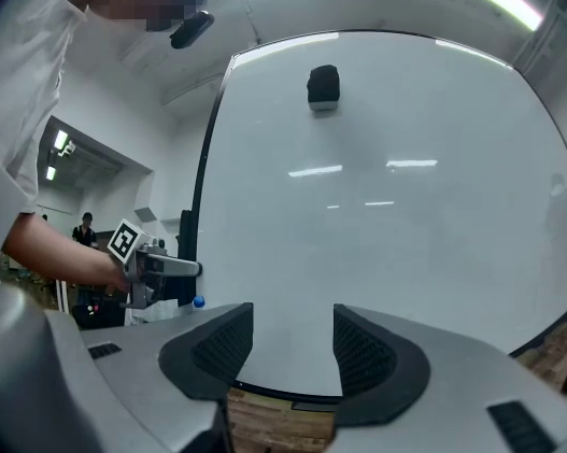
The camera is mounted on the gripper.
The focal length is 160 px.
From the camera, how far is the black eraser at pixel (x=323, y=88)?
22.5 centimeters

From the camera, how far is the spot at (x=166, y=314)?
97.2 centimeters

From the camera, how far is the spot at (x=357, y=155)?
21.3 centimeters

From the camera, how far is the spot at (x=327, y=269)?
20.1 centimeters

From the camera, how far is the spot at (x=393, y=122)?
20.5 centimeters

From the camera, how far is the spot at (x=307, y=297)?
20.2 centimeters

